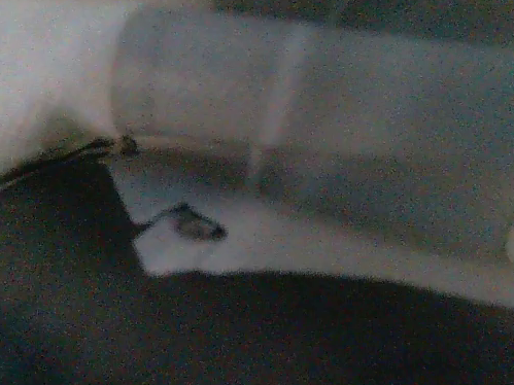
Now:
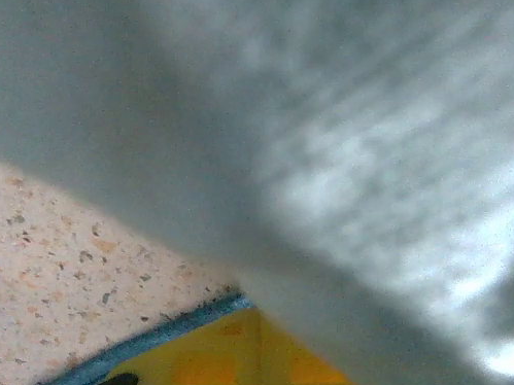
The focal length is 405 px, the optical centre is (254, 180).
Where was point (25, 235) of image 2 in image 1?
out of view
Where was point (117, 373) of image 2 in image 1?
on the gripper
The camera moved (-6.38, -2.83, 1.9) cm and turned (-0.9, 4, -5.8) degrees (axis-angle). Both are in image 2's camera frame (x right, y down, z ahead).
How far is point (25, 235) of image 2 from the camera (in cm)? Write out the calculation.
In image 1: out of view, so can't triangulate
Depth by eye ≈ 10.4 cm
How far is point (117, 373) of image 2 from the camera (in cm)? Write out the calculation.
In image 1: it moves with the camera, so can't triangulate
Depth by eye ≈ 6.4 cm
